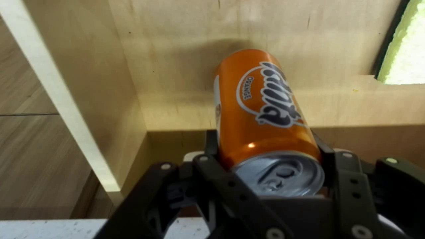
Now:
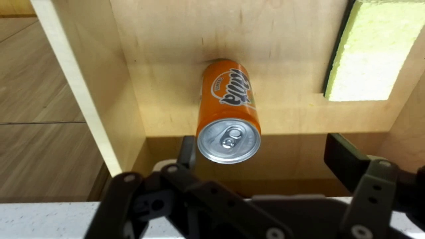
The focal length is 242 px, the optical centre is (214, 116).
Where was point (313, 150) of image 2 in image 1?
[349, 146]
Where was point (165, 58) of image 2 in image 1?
[170, 29]
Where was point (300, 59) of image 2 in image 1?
[349, 28]
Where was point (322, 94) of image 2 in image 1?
[373, 76]
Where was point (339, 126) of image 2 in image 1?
[386, 117]
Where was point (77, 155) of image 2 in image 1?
[64, 153]
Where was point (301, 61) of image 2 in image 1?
[350, 31]
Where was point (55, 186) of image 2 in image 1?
[35, 193]
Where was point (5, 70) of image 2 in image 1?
out of view
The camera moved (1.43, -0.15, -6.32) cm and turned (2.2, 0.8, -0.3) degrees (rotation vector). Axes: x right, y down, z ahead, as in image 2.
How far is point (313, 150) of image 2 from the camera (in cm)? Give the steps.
In image 1: (349, 146)
Lens distortion: small
With the camera's turn undone = (349, 146) rotated by (-2.2, -0.8, 0.3) degrees = (345, 156)
Disparity in x = 345 − 313 = 32 px
Pixels from centre = 345 − 214 = 131 px
Depth = (focal length × move right − pixels from centre × move ahead) ÷ disparity = (242 × 1.43 − 131 × (-6.32)) ÷ 32 = (346.06 − (-827.92)) ÷ 32 = 1173.98 ÷ 32 = 36.7 cm
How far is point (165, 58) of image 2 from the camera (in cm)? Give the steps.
In image 1: (170, 29)
Lens distortion: small
With the camera's turn undone = (170, 29) rotated by (-2.2, -0.8, 0.3) degrees = (168, 39)
Disparity in y = 39 − 58 = -19 px
Pixels from centre = 39 − 116 = -77 px
Depth = (focal length × move down − pixels from centre × move ahead) ÷ disparity = (242 × (-0.15) − (-77) × (-6.32)) ÷ (-19) = (-36.3 − 486.64) ÷ (-19) = -522.94 ÷ (-19) = 27.5 cm
